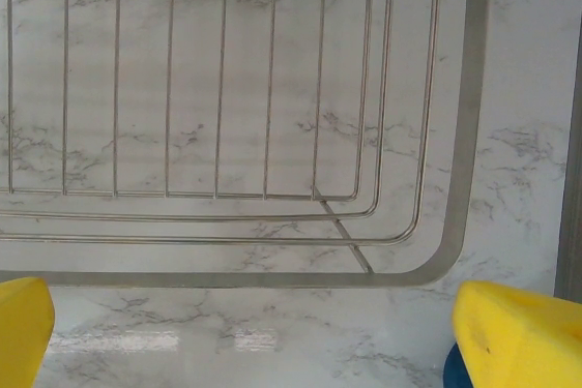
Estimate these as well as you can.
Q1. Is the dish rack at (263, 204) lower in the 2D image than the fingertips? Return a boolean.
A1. False

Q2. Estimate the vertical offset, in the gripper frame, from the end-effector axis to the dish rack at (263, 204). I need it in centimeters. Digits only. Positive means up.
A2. -8.1

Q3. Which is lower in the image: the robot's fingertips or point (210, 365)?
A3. Point (210, 365)

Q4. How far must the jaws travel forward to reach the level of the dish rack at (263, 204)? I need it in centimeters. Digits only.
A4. 16.5

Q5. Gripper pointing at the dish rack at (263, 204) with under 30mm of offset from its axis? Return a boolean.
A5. False

